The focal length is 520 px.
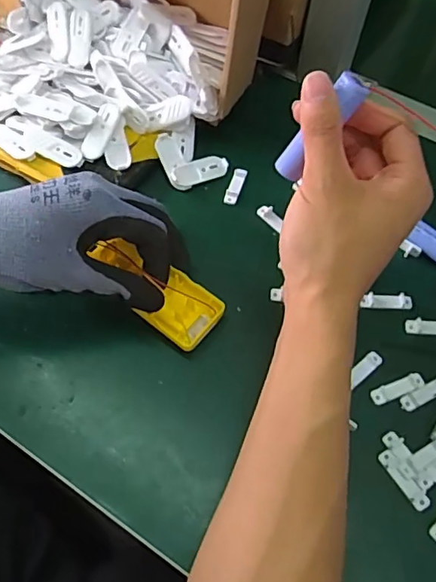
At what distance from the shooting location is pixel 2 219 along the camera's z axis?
29.4 centimetres

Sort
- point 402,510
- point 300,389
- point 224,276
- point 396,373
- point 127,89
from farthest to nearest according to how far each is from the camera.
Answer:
point 127,89
point 224,276
point 396,373
point 402,510
point 300,389

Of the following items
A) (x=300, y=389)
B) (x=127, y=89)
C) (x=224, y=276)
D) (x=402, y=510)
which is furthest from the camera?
(x=127, y=89)

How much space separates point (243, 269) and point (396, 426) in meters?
0.148

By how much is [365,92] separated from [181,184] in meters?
0.176

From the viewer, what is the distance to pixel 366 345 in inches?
13.80

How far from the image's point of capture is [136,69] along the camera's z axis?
1.384ft

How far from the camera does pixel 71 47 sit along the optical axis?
440 millimetres

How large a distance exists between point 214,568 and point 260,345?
14.7 cm

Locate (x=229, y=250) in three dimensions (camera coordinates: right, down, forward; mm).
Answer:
(8, -31, 395)

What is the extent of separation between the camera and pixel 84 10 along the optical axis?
43.4 centimetres

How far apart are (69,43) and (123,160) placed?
125mm

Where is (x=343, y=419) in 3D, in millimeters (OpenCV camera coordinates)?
(61, 63, 256)

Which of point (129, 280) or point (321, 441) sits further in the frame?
point (129, 280)

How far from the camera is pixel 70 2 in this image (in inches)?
17.39

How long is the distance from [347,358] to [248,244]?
15.5 cm

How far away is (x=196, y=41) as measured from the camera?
432mm

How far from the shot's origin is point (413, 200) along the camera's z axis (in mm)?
275

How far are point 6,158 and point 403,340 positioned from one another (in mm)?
336

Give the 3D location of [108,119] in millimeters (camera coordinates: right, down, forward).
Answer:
(-88, -137, 411)

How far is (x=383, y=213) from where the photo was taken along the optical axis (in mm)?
272

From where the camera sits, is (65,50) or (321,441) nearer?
(321,441)

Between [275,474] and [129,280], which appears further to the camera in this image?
[129,280]
